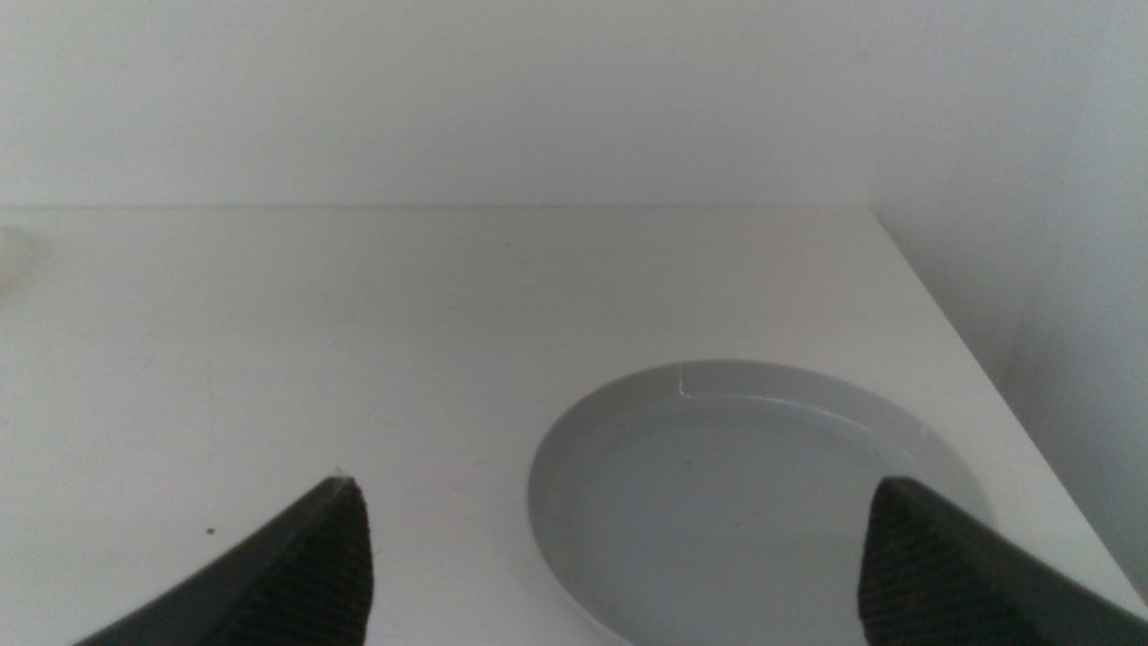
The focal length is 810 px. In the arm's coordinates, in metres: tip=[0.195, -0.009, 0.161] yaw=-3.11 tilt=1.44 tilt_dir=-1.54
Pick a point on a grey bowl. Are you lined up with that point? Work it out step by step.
Grey bowl: at (763, 494)
Going straight down, the gripper lands: below the picture
Offset right in the picture ≈ 0.074 m
Offset up in the picture ≈ 0.190 m
Picture right, in the arm's axes = (cos(yaw), sin(yaw)) = (cos(-3.11), sin(-3.11)) = (-1.000, -0.032)
Picture up, in the arm's axes = (-sin(yaw), cos(yaw)) = (0.032, -1.000)
Move = offset right × picture right + offset up × picture up = 0.074 × (-1.000, -0.032) + 0.190 × (0.032, -1.000) = (-0.068, -0.192) m
New position = tip + move = (0.195, -0.009) + (-0.068, -0.192) = (0.127, -0.201) m
Distance to move = √((-0.068)² + (-0.192)²) = 0.204 m
Lined up (within 0.02 m)? 0.204 ≥ 0.02, so no
